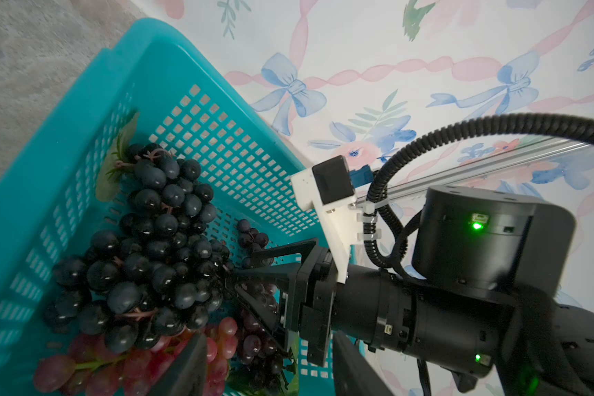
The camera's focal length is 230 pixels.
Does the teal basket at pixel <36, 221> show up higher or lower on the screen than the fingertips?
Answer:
The teal basket at pixel <36, 221> is higher in the image.
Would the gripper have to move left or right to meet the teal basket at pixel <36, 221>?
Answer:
In this image, the teal basket at pixel <36, 221> sits on the gripper's left.
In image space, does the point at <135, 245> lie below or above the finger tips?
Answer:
The point at <135, 245> appears above the finger tips in the 2D image.
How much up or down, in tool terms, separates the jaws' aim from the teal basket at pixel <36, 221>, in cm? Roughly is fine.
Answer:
The up/down offset of the teal basket at pixel <36, 221> from the tool axis, in the gripper's frame, is 4 centimeters up.
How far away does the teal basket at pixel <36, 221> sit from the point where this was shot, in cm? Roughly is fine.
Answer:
In camera coordinates, the teal basket at pixel <36, 221> has a depth of 9 centimeters.
